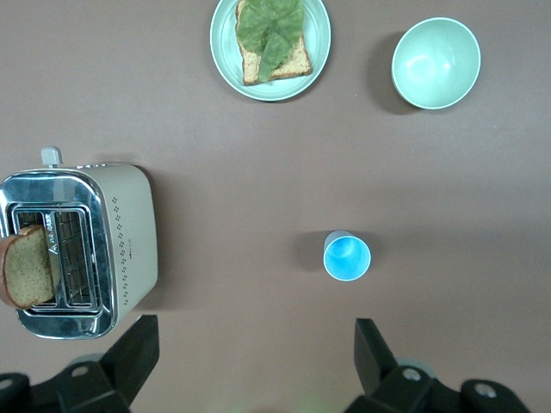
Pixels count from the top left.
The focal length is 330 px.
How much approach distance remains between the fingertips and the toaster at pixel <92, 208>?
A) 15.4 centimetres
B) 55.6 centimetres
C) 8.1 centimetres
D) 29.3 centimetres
D
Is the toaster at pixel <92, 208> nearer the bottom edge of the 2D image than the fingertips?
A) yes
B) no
B
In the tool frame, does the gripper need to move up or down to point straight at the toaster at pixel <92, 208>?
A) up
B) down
A
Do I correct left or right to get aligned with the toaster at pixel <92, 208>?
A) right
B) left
B
